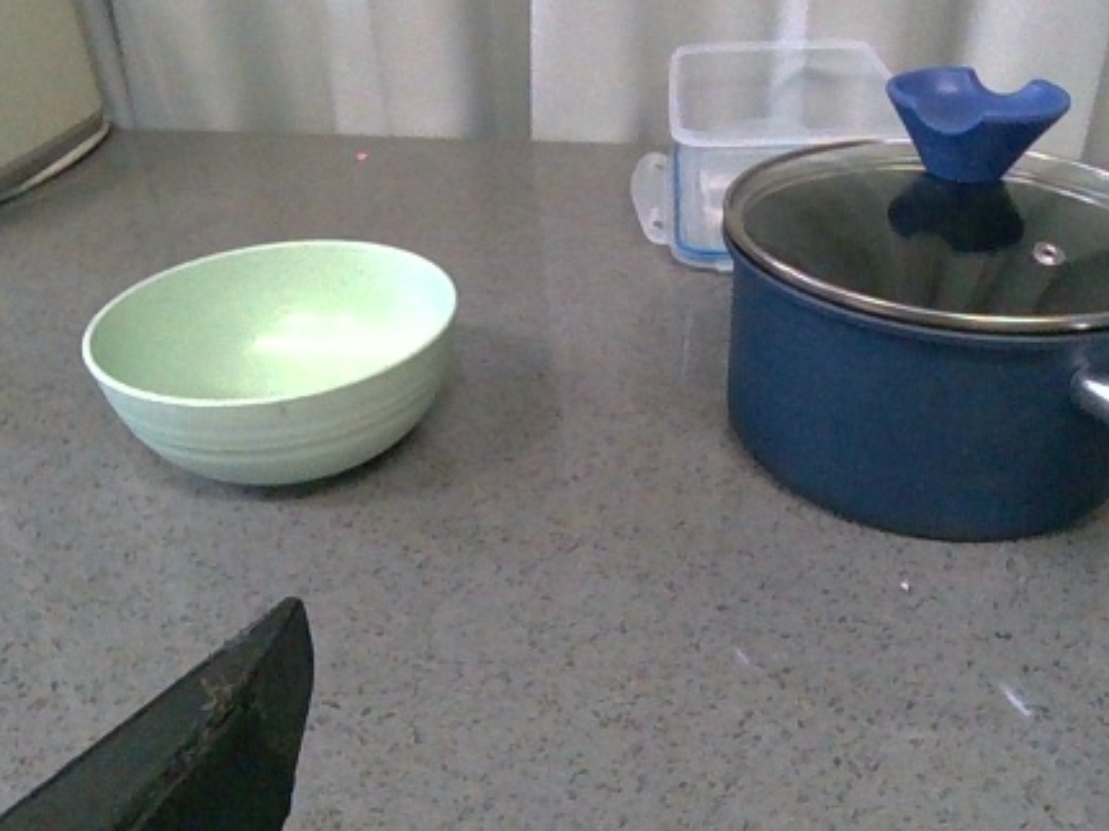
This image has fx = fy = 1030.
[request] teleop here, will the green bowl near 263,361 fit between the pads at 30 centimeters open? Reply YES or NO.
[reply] YES.
